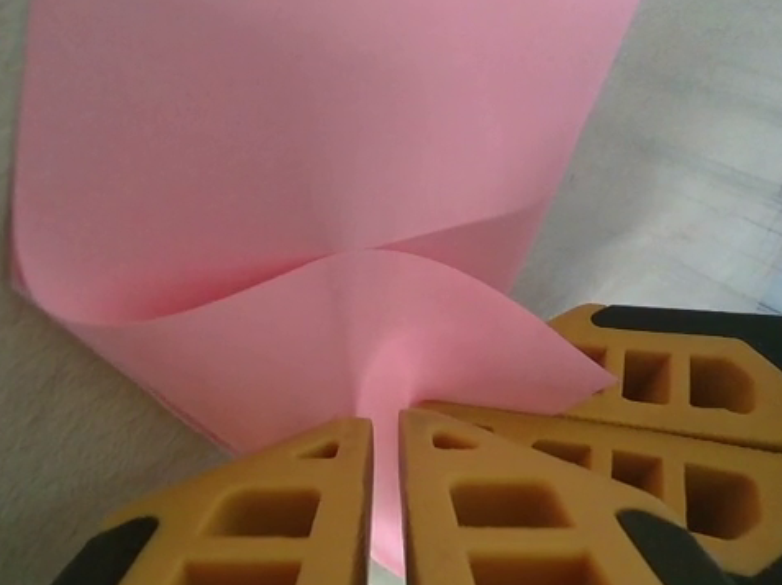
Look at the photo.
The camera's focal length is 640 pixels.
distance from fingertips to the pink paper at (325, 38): 5.8 cm
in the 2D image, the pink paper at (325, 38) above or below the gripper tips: above
